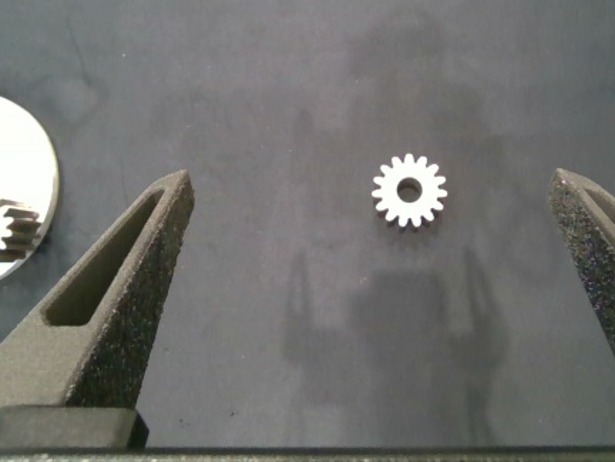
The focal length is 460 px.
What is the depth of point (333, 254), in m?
0.291
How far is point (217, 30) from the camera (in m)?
0.321
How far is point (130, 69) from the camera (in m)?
0.324
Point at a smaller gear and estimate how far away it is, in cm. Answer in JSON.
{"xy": [409, 191], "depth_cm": 28.2}
